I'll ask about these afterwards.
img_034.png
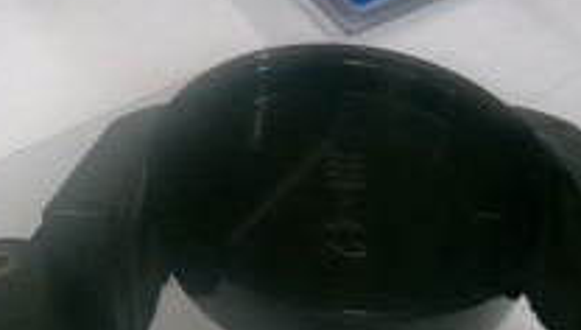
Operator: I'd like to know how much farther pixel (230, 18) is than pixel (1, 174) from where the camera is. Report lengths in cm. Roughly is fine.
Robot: 5 cm
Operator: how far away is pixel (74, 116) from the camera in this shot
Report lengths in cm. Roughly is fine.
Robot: 18 cm
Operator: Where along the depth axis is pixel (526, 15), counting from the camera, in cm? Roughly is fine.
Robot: 24 cm
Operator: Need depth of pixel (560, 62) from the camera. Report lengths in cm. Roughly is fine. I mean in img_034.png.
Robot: 22 cm
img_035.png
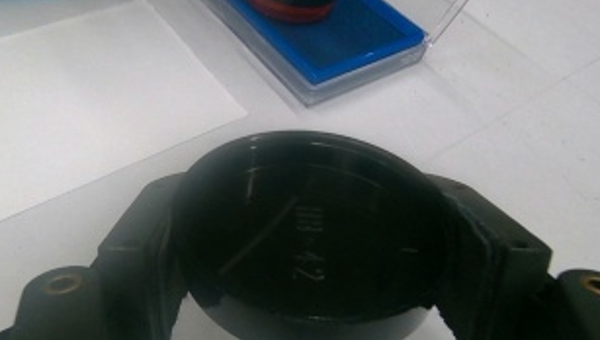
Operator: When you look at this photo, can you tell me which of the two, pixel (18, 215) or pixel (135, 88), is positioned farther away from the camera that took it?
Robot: pixel (135, 88)
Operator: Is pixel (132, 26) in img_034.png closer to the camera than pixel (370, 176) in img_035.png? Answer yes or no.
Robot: no
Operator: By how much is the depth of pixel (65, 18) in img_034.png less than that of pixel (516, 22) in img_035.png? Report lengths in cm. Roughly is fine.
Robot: 11 cm
